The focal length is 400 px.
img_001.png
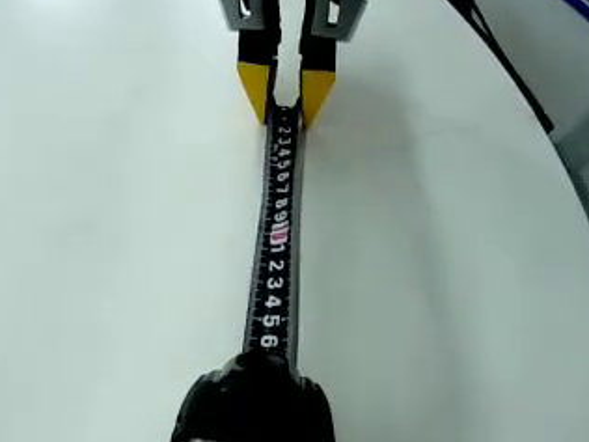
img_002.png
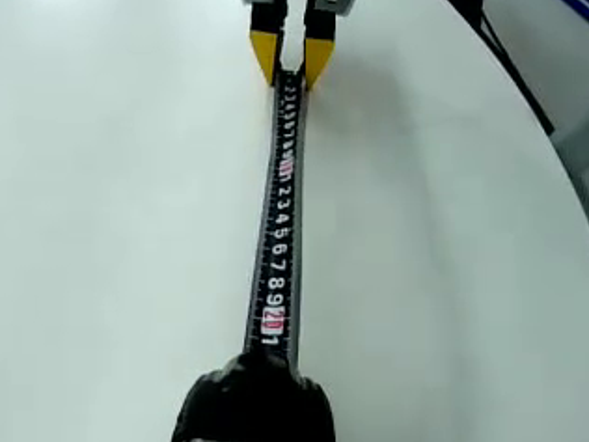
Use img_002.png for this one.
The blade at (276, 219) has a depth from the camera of 8.3 inches.
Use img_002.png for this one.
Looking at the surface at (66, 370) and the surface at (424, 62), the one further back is the surface at (424, 62).
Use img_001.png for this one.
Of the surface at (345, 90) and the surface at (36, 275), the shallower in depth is the surface at (36, 275).
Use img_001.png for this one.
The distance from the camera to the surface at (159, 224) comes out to 8.3 inches.
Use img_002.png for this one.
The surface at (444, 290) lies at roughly 8.1 inches from the camera.
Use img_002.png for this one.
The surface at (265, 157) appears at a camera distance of 9.8 inches.
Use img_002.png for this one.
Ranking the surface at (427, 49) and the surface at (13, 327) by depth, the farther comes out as the surface at (427, 49).
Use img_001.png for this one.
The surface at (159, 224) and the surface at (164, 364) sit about 3.2 inches from each other.
